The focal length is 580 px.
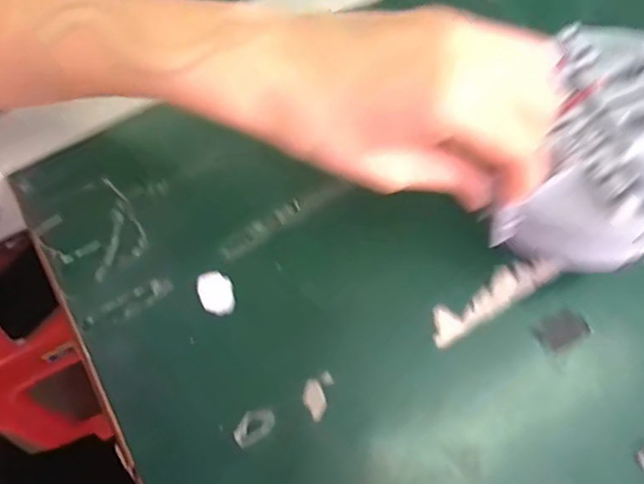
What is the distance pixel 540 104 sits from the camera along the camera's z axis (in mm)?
213

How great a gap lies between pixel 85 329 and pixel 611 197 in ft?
0.838

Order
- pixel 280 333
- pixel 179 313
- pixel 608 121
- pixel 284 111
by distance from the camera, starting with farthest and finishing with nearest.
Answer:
pixel 280 333
pixel 179 313
pixel 608 121
pixel 284 111

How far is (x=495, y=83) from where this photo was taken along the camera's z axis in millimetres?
202

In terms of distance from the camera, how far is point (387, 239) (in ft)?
1.171

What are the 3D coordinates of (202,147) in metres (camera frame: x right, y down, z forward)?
(-0.068, -0.054, 0.332)

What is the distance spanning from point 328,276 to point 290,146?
5.88 inches

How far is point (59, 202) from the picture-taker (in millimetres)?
323

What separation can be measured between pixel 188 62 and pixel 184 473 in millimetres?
235

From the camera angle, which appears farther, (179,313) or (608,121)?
(179,313)

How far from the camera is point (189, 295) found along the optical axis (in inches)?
12.45

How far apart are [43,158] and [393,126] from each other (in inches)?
9.02

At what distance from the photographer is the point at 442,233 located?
14.16 inches

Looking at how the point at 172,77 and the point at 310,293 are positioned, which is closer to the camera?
the point at 172,77

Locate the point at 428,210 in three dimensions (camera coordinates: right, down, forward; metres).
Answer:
(0.065, -0.019, 0.356)

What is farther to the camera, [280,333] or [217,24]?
[280,333]

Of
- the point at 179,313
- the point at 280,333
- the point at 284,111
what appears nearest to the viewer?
the point at 284,111

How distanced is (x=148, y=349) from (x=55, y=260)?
69mm

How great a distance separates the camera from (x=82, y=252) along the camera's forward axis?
31.6 centimetres

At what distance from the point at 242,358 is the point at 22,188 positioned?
0.157 m

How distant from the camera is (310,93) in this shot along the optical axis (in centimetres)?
20.8

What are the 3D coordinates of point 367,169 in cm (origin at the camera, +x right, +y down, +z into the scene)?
(1.8, -2.8, 22.6)

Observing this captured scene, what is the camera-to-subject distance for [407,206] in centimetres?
35.3
